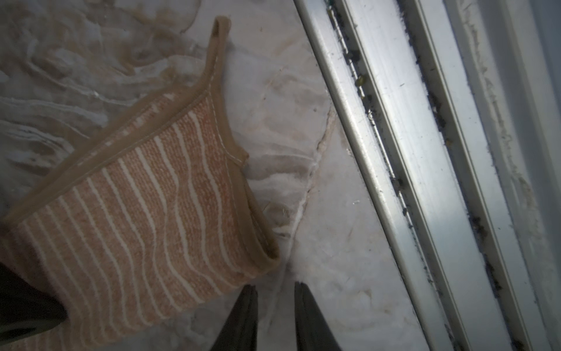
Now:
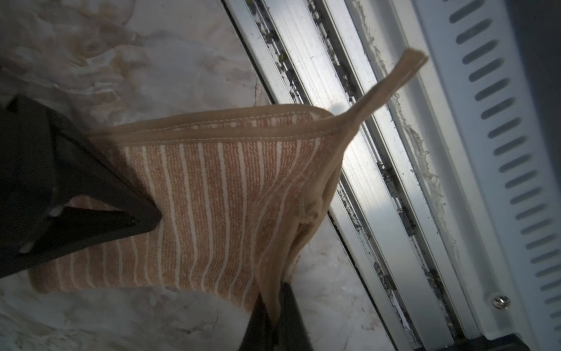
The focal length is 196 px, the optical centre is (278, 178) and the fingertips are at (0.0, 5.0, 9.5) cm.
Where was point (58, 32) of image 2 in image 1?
[106, 36]
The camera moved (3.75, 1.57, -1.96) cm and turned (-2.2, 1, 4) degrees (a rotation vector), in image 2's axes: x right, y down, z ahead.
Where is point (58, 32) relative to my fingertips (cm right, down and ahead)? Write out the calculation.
Same point in image 1: (106, 36)
Lens distortion: small
With the camera's turn undone = (106, 36) rotated by (2.2, -1, -4) degrees = (85, 35)
Shift in x = 85 − 58 = 27 px
Pixels from centre = 85 − 278 = -193 px
Depth = (focal length × move right − pixels from centre × move ahead) / shift = (196 × 3.75 − (-193) × (-1.96)) / 27 = (735 − 378.28) / 27 = 356.72 / 27 = 13.2 cm
Right of the camera ≈ -14.8 cm
Down from the camera ≈ -9.3 cm
From the fingertips = (right, down, depth) − fingertips = (-14.8, -9.3, 13.2) − (0.0, 5.0, 9.5) = (-14.8, -14.3, 3.7) cm
Between the fingers? no
